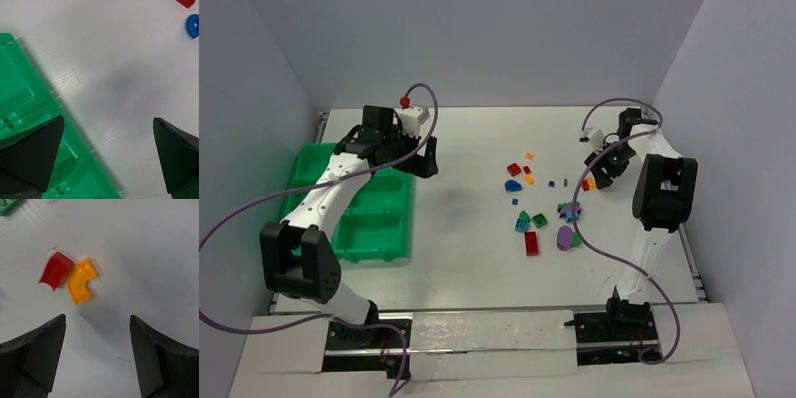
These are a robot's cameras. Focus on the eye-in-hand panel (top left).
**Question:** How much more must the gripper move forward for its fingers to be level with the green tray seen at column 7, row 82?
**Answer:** 11.8 cm

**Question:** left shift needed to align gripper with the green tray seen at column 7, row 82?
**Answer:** yes

